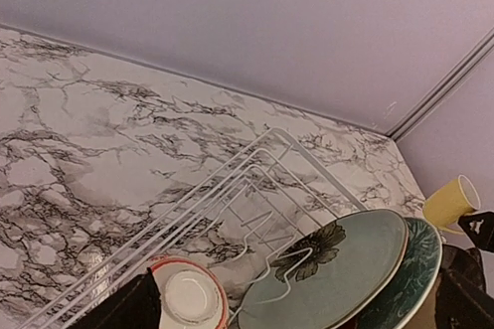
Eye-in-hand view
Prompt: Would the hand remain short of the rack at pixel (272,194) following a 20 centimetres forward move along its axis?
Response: Yes

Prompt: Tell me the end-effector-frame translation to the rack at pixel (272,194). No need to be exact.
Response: 3 centimetres to the left, then 23 centimetres down, then 36 centimetres forward

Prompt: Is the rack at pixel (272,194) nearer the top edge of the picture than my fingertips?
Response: Yes

